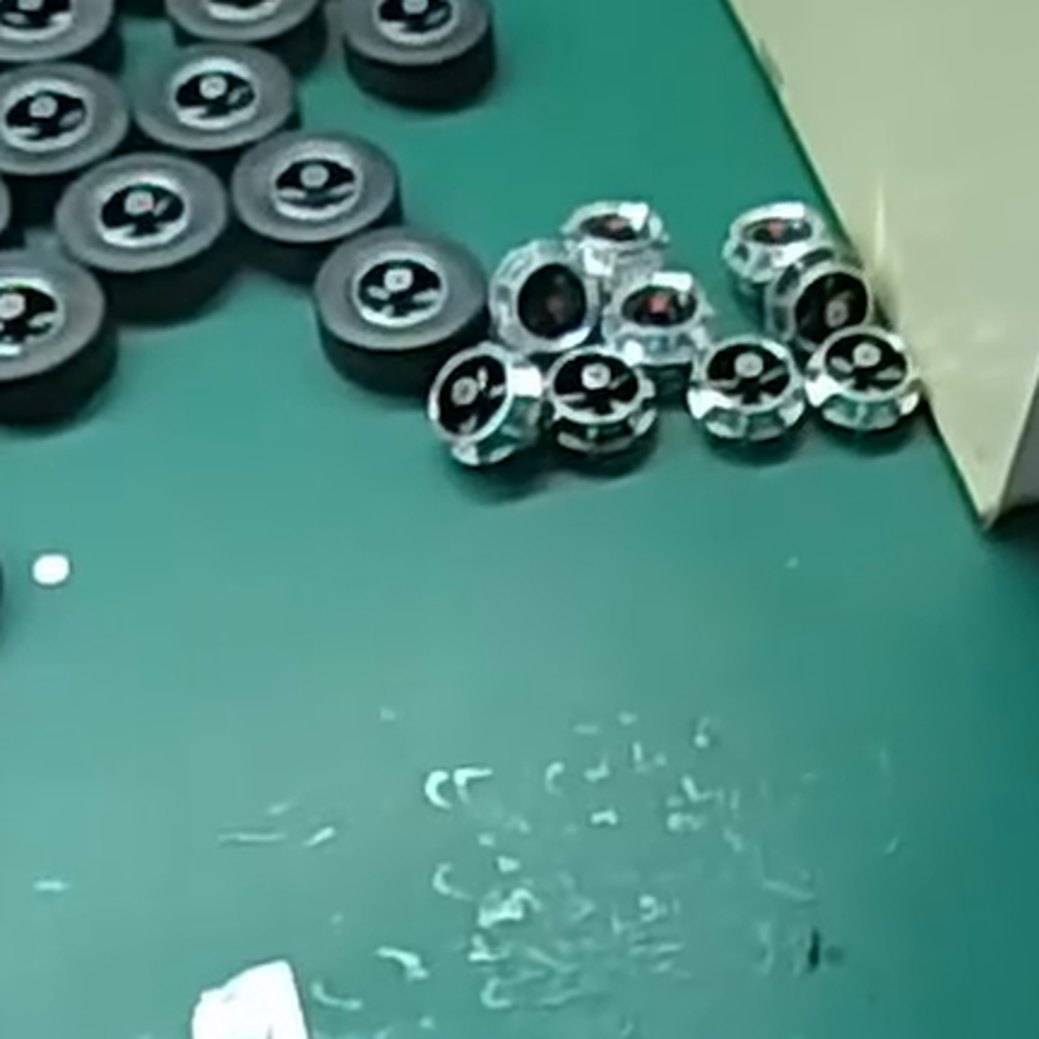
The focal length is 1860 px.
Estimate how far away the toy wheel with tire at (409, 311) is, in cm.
41.1
